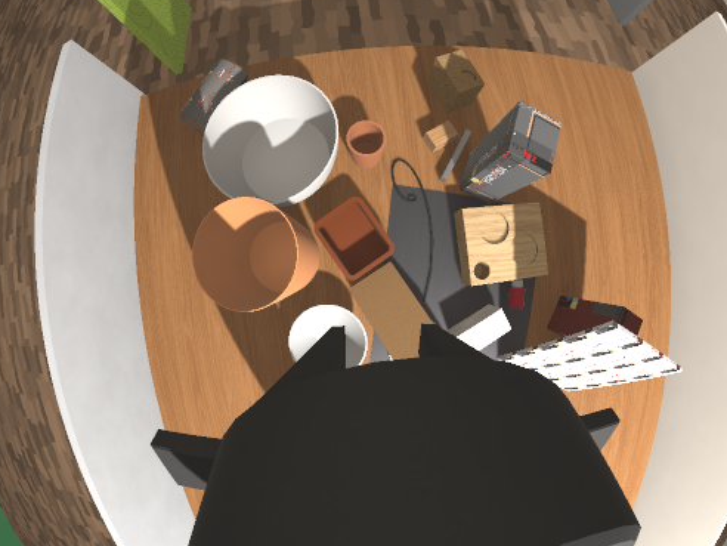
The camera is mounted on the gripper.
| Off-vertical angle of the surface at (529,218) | 90° |
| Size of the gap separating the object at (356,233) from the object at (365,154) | 2.0 in |
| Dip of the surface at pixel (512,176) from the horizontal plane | 90° |
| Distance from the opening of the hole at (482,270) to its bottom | 1.4 in |
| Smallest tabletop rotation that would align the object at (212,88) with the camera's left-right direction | 58° |
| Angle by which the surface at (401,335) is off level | 22° |
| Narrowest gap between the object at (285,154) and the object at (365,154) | 0.4 in |
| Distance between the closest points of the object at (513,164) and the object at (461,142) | 0.6 in |
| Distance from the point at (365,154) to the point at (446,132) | 5.5 in |
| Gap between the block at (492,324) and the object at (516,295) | 1.0 in |
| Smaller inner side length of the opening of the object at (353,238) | 2.6 in |
